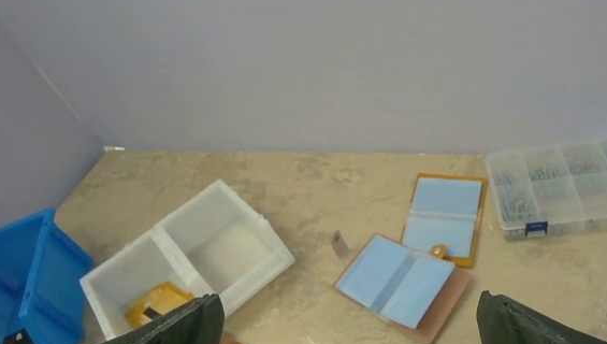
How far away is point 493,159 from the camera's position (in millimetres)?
644

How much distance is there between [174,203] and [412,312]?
0.50 m

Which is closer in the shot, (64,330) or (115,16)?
(64,330)

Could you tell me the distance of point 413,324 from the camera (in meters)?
0.52

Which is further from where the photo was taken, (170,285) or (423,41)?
(170,285)

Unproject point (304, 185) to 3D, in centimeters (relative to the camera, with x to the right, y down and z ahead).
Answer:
(0.4, 2.3, 78.9)

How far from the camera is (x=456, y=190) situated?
66.1 cm

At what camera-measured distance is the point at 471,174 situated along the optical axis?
0.69 m

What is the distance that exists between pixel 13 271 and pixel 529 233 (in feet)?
2.62

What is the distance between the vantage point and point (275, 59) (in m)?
0.73

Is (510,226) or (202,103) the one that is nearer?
(510,226)

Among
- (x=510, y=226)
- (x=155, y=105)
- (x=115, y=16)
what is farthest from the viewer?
(x=155, y=105)

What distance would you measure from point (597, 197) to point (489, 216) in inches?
5.45

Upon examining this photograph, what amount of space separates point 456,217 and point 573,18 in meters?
0.28

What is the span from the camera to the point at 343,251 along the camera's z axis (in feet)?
2.14

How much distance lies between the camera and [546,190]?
575 millimetres

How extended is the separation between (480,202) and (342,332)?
0.874 feet

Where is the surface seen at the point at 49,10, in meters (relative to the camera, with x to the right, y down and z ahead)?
(-0.413, -0.264, 0.831)

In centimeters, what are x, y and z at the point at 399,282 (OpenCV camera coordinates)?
(12.3, 14.1, 57.9)

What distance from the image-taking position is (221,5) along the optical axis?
0.69 metres

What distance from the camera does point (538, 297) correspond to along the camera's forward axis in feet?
1.70

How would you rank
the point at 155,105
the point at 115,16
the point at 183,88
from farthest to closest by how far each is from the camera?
the point at 155,105, the point at 183,88, the point at 115,16

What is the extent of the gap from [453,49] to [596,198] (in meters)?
0.26
